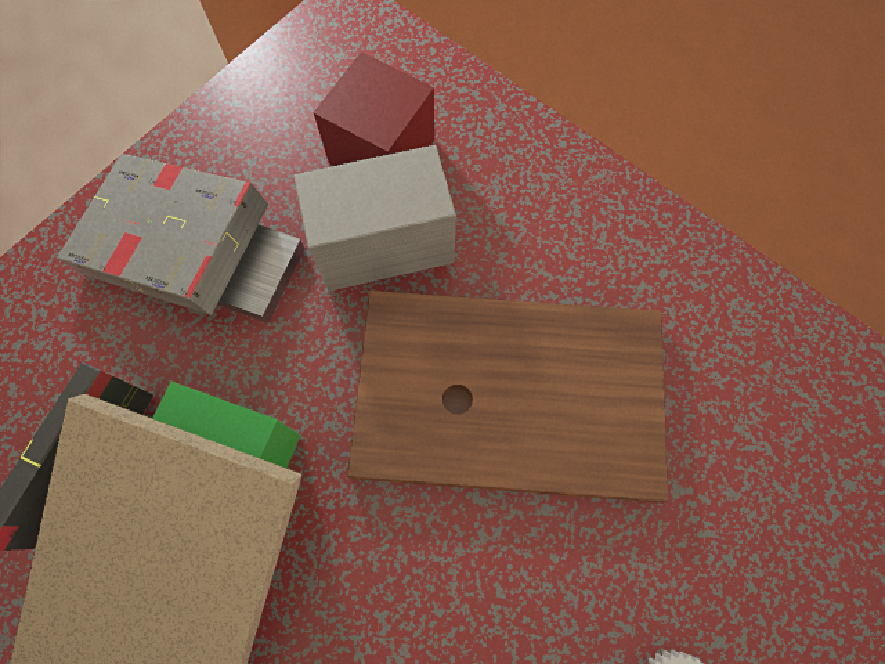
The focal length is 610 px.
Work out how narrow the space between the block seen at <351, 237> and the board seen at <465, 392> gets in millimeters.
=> 9
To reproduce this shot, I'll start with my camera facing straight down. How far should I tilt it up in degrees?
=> 18
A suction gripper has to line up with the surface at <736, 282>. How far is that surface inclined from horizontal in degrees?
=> 0
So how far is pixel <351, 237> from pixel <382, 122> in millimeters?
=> 69
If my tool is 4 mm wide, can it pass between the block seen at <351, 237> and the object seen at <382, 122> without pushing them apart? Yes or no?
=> yes
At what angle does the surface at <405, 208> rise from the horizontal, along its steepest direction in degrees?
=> 0
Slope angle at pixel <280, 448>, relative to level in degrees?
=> 90
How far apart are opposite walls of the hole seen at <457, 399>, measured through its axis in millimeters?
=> 15
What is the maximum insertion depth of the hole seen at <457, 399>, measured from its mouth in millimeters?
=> 11
